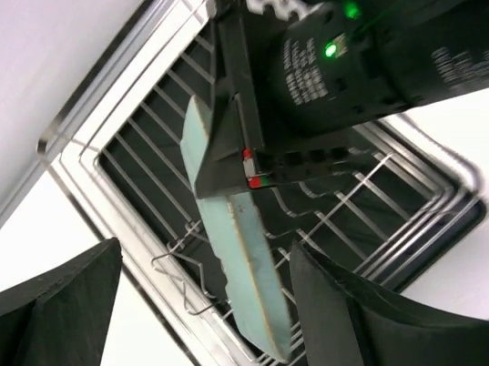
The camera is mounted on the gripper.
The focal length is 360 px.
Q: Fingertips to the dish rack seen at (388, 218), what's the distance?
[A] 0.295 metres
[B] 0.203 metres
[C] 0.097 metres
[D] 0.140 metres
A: [A] 0.295 metres
